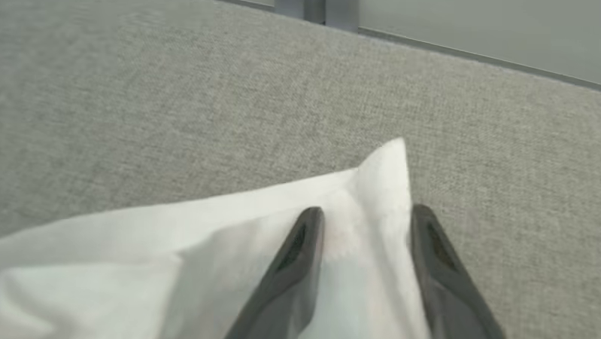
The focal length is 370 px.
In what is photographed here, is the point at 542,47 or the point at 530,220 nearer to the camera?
the point at 530,220

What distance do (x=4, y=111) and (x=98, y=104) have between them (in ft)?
0.094

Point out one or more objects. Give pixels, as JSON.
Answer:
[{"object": "white sleeve", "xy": [140, 258]}]

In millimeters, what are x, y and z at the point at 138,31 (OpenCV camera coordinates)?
(-64, -55, 155)

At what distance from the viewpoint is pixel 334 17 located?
46.1 cm

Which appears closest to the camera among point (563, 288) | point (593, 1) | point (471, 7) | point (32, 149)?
point (563, 288)

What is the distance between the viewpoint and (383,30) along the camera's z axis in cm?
48.2

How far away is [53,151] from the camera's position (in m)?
0.121

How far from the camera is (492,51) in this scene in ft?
1.434

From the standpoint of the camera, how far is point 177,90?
135 mm

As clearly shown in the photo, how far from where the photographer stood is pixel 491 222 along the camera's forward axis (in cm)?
10.8

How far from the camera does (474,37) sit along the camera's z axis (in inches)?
16.92

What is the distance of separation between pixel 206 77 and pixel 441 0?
0.366m

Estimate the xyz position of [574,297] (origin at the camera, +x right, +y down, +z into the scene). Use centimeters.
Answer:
(8.0, 3.8, 9.9)

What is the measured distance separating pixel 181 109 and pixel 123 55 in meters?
0.037

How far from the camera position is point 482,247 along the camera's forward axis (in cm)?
10.6

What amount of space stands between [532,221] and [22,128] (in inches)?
6.39

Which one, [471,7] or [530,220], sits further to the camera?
[471,7]
